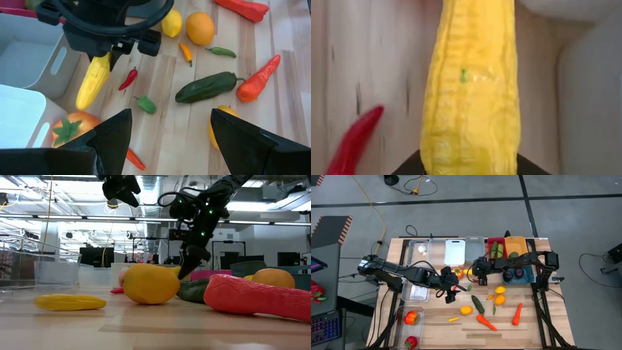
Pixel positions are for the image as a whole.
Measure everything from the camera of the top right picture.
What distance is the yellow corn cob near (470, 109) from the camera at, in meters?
0.08

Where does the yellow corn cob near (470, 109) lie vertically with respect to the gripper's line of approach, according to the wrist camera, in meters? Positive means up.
+0.03

